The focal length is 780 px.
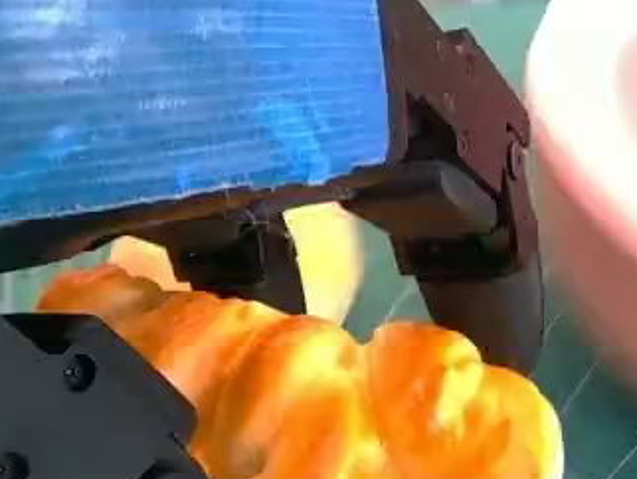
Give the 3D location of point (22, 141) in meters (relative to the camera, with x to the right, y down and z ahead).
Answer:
(-0.022, -0.007, 0.061)

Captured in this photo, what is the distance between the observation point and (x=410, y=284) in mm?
286

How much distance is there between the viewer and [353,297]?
11.06 inches

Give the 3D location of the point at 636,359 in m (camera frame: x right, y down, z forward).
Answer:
(0.086, 0.032, 0.202)

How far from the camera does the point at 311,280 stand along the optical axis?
0.784 ft

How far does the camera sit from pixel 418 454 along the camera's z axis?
0.393 ft

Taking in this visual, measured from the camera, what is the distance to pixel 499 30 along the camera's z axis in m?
0.410

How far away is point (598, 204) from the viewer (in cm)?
18.0

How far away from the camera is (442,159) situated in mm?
114

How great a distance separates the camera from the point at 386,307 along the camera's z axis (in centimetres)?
27.8

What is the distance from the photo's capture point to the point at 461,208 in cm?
11.5

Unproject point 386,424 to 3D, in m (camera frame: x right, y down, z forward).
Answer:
(0.011, 0.029, 0.119)
